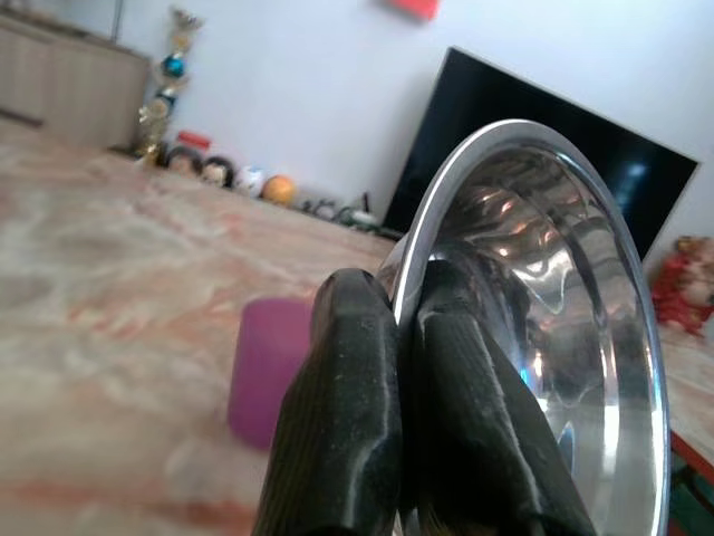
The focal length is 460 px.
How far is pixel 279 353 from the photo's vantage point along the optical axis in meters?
0.261

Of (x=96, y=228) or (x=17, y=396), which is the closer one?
(x=17, y=396)

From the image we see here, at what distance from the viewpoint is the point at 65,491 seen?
8.81 inches

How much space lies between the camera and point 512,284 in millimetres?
180

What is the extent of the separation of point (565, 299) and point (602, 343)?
2.4 cm

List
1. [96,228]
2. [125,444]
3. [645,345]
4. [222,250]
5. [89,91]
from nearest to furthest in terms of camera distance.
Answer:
[645,345]
[125,444]
[96,228]
[222,250]
[89,91]

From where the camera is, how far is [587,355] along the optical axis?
186 millimetres

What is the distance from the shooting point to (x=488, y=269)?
0.571 ft

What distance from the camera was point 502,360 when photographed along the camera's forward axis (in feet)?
0.217

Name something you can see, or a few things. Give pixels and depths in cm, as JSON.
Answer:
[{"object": "bowl", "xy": [558, 335], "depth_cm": 18.6}]

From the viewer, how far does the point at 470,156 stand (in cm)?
10.4

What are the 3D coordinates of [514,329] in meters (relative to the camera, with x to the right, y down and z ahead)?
(0.062, 0.026, 0.182)

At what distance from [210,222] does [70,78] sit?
572mm

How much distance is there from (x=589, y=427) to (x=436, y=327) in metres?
0.145

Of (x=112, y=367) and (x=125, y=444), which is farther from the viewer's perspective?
(x=112, y=367)

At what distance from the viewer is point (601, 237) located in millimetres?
171

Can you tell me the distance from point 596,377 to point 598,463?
33mm

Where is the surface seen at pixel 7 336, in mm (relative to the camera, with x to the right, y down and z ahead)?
(-247, 49, 310)
